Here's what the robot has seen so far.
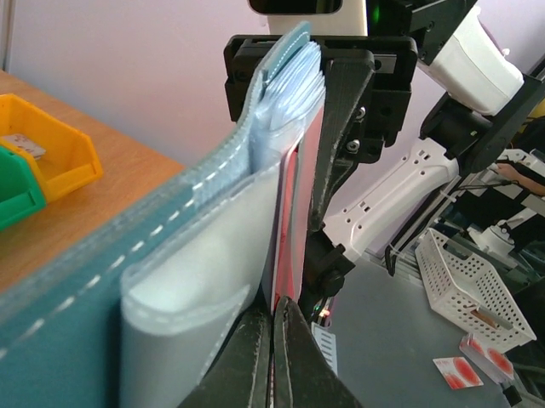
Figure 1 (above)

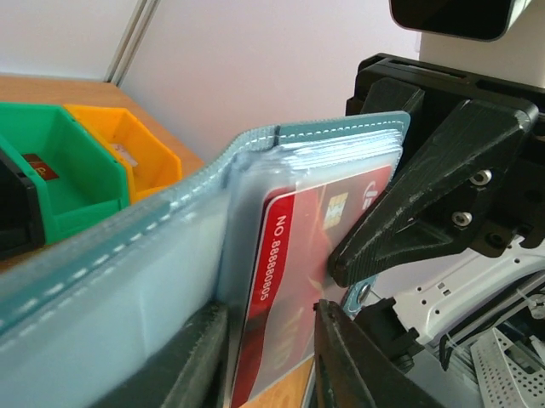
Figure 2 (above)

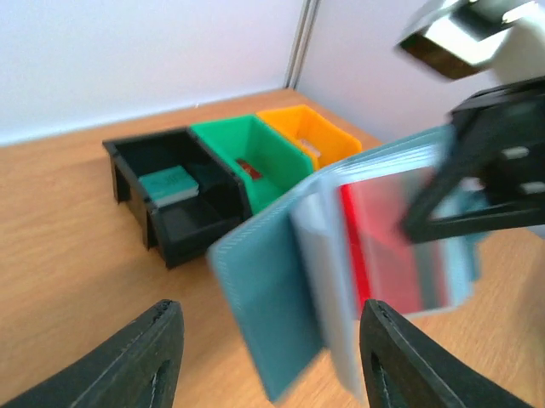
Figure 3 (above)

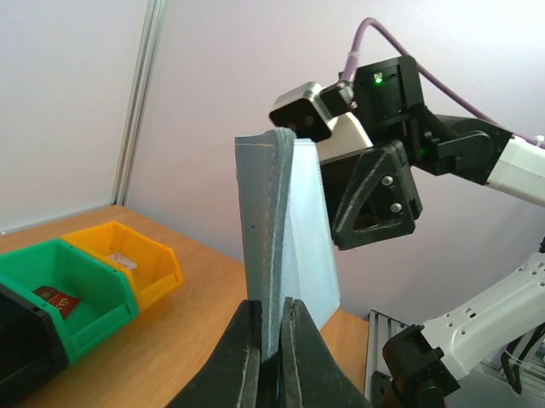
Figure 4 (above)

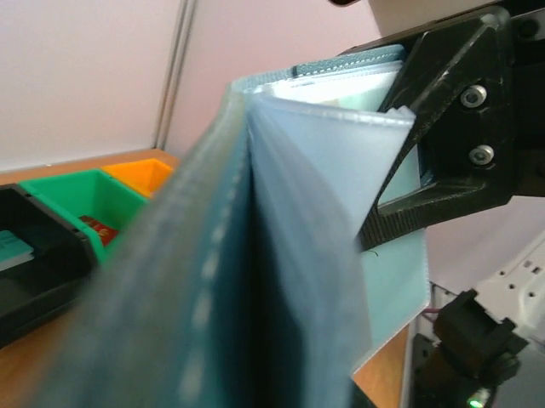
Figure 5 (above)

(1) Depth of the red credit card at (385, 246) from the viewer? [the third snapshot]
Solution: Looking through the camera, the red credit card at (385, 246) is about 19.0 cm away.
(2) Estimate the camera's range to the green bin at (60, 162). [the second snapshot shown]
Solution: The range from the camera to the green bin at (60, 162) is 48.0 cm.
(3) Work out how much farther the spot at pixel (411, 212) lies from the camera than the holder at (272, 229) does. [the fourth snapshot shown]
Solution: The depth of the spot at pixel (411, 212) minus the depth of the holder at (272, 229) comes out to 15.0 cm.
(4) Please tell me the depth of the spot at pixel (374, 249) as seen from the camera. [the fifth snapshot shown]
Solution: From where the picture was taken, the spot at pixel (374, 249) is about 11.0 cm away.
